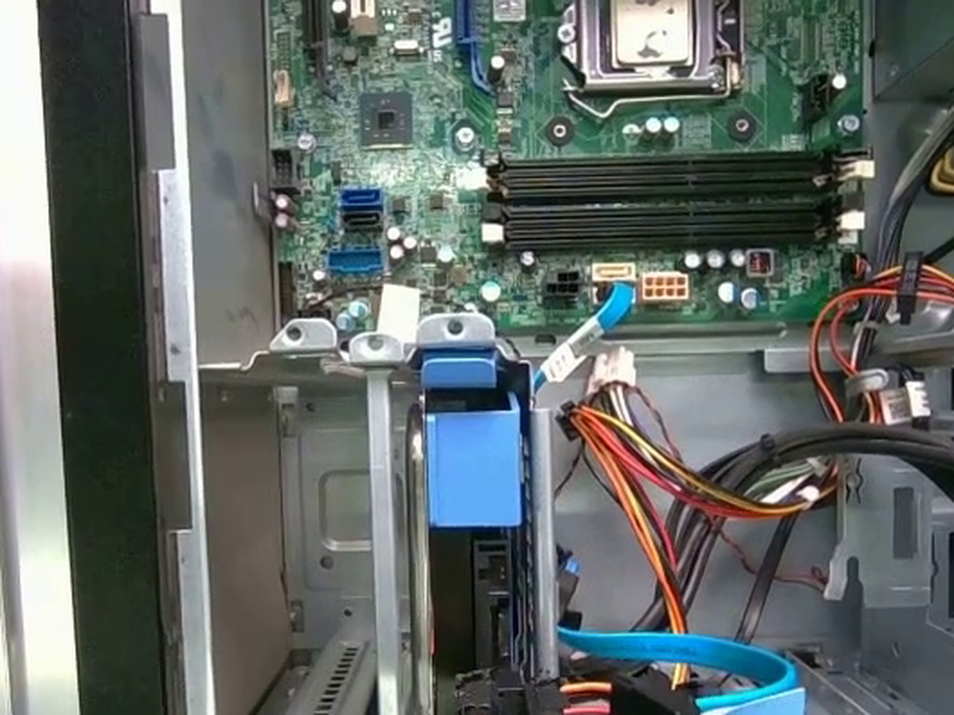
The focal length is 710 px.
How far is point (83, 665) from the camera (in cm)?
15.1
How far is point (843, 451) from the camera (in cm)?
24.9
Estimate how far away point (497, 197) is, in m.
0.294
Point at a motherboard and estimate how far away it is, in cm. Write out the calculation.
Position in the image: (510, 157)
Edge pixels: (270, 168), (868, 168)
Size in pixels = 868 - 270 = 598 px
Actual size: about 24.2 cm
Depth = focal length * actual size / size in pixels = 710 * 24.2 / 598 = 28.7 cm
